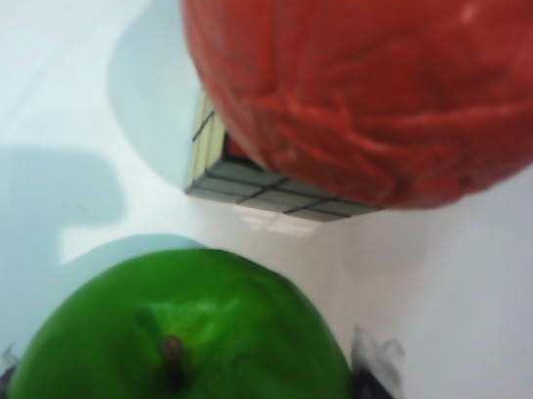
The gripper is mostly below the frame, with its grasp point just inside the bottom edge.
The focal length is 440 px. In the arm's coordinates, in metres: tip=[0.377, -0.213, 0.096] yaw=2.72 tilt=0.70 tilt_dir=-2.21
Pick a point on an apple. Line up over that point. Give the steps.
Apple: at (185, 344)
Going straight down, the gripper lands at: (183, 386)
Offset right in the picture ≈ 0.000 m
Offset up in the picture ≈ 0.009 m
Picture right, in the arm's axes = (cos(yaw), sin(yaw)) = (cos(2.72), sin(2.72)) = (-0.912, 0.409)
Picture up, in the arm's axes = (-sin(yaw), cos(yaw)) = (-0.409, -0.912)
Move = offset right × picture right + offset up × picture up = 0.000 × (-0.912, 0.409) + 0.009 × (-0.409, -0.912) = (-0.004, -0.008) m
Target = tip + move = (0.377, -0.213) + (-0.004, -0.008) = (0.373, -0.221) m
Length of the move = √((-0.004)² + (-0.008)²) = 0.009 m
Lined up before the move (within 0.02 m)? 0.009 < 0.02, so yes
